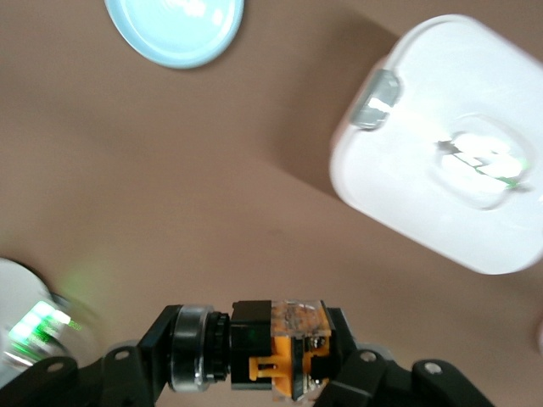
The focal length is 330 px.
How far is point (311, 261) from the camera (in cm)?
61.0
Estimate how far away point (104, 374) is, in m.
0.102
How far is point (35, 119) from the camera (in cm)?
50.4
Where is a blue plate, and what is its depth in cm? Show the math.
Position in the image: (181, 34)
Edges: (121, 34), (235, 34)
Apparent size = 235 - 121 = 114 px
Real size ~ 15.9 cm
Depth = focal length * real size / apparent size = 330 * 15.9 / 114 = 46.0 cm
